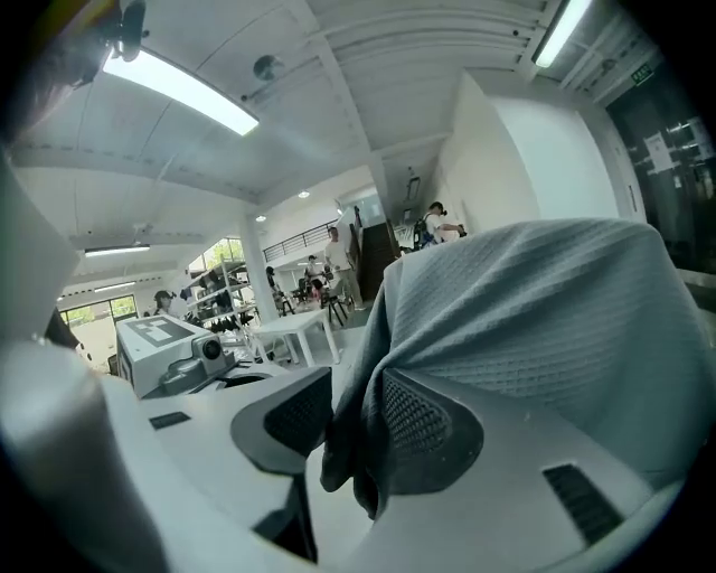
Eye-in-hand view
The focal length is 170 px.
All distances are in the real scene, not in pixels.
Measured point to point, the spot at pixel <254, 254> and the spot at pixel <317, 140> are 2169 millimeters apart.
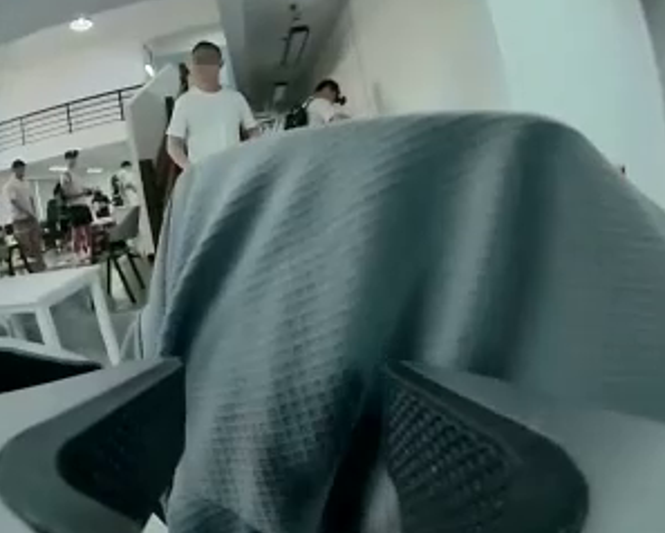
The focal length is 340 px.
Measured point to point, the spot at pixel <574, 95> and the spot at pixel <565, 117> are 157 millimeters apart.
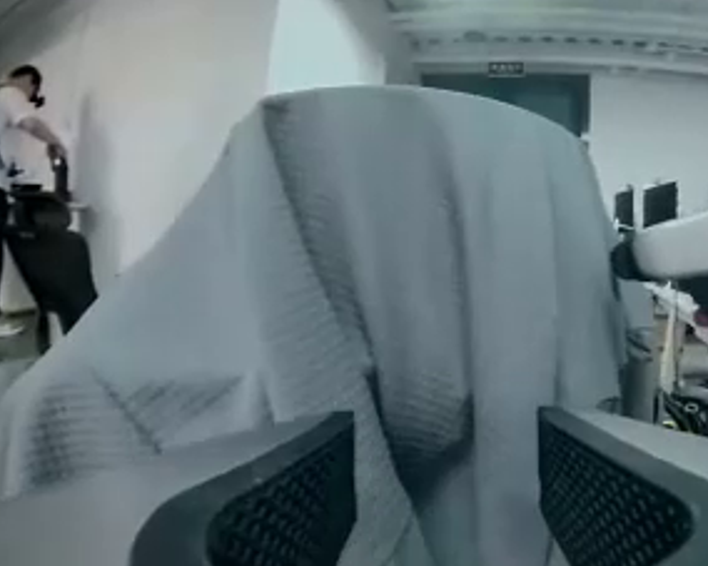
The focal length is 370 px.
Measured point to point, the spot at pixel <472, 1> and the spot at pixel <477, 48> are 787 millimeters apart.
